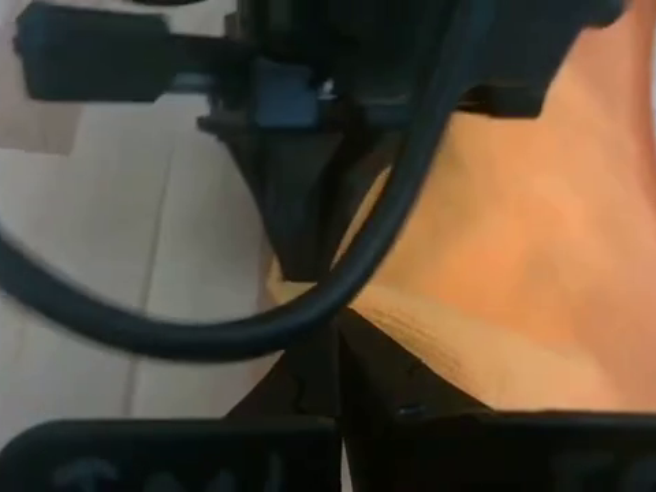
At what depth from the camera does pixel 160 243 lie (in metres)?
0.179

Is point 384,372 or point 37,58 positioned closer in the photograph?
point 384,372

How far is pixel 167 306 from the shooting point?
17.2 cm

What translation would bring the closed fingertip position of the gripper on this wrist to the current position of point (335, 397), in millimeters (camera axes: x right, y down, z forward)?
(1, 3, -44)

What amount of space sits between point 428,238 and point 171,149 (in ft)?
0.406

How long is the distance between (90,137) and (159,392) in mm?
115

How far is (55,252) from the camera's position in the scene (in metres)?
0.168

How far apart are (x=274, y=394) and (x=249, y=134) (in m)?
0.100

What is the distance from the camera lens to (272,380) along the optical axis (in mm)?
68

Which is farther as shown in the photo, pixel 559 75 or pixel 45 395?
pixel 559 75

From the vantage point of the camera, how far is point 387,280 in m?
0.193

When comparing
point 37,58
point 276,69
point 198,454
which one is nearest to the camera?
point 198,454

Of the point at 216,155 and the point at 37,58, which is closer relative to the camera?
the point at 37,58

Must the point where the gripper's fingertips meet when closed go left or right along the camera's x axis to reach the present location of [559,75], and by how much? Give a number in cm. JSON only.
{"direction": "right", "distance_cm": 13.1}

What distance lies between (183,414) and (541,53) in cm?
16.1

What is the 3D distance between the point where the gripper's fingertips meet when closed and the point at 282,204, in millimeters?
68

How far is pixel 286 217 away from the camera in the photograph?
0.169m

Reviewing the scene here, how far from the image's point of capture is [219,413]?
0.165 meters

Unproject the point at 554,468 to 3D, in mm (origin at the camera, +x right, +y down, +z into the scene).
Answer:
(18, 18, 37)

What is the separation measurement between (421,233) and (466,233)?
0.068 ft

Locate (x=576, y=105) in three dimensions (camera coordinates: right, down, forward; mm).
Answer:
(137, -78, 260)

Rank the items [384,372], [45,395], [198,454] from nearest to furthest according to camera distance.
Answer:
[198,454] → [384,372] → [45,395]

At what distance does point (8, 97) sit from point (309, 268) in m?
0.154

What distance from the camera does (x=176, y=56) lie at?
114 mm

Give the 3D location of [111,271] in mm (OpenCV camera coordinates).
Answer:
(-88, 10, 171)

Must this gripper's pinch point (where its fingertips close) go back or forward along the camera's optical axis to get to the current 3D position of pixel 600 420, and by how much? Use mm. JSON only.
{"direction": "back", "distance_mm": 72}

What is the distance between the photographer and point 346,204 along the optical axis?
173 millimetres
